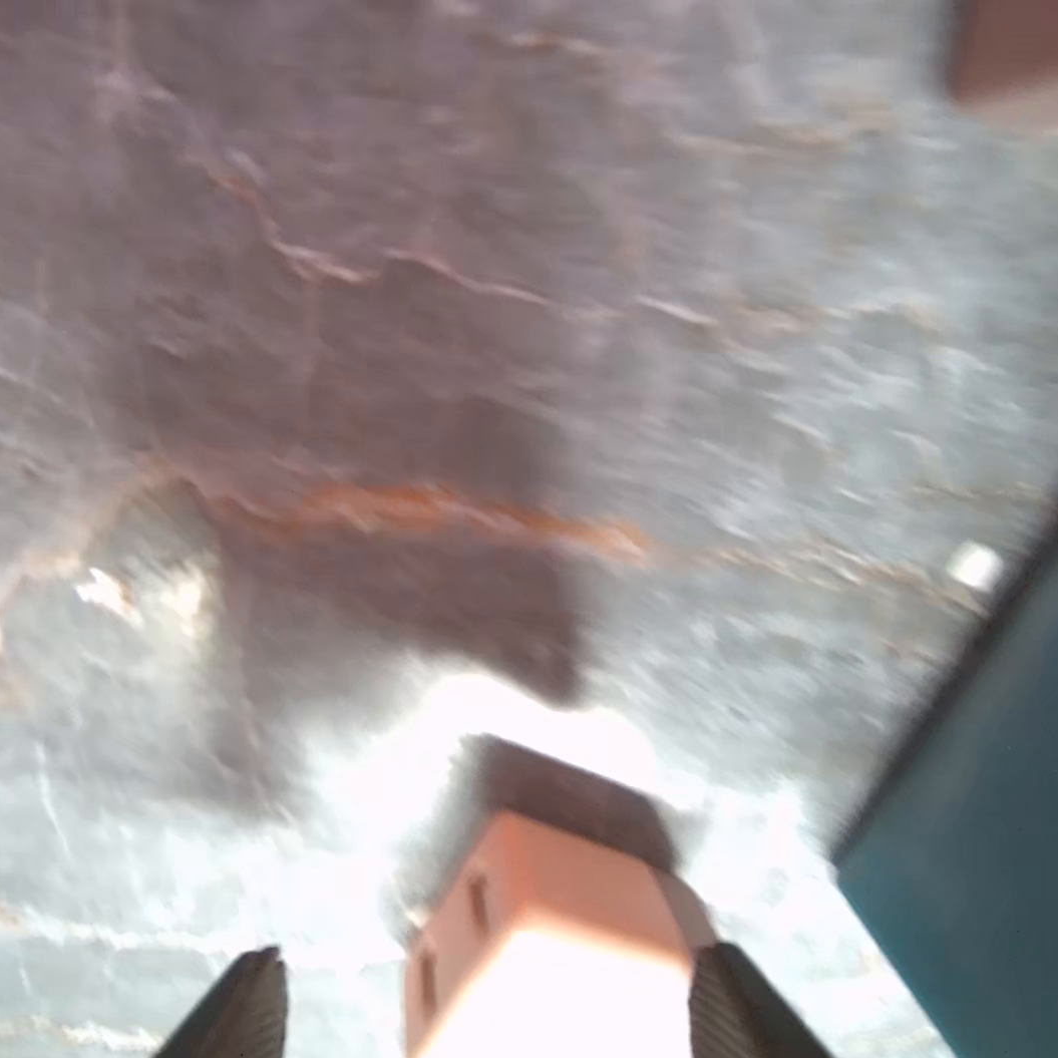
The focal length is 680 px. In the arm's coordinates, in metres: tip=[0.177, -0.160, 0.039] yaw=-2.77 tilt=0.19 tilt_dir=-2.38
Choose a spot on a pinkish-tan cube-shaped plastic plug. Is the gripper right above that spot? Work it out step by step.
Pinkish-tan cube-shaped plastic plug: pixel (552, 955)
Where the gripper would land: (476, 915)
Error right in the image ≈ 0.012 m
Error up in the image ≈ -0.003 m
Image right, in the arm's axes = (cos(yaw), sin(yaw)) = (cos(-2.77), sin(-2.77)) = (-0.932, -0.363)
Image up, in the arm's axes = (-sin(yaw), cos(yaw)) = (0.363, -0.932)
Move = error right × image right + error up × image up = 0.012 × (-0.932, -0.363) + (-0.003) × (0.363, -0.932) = (-0.012, -0.002) m
Target = tip + move = (0.177, -0.160) + (-0.012, -0.002) = (0.165, -0.162) m
Distance to move = √((-0.012)² + (-0.002)²) = 0.012 m
Lined up (within 0.02 m)? 0.012 < 0.02, so yes
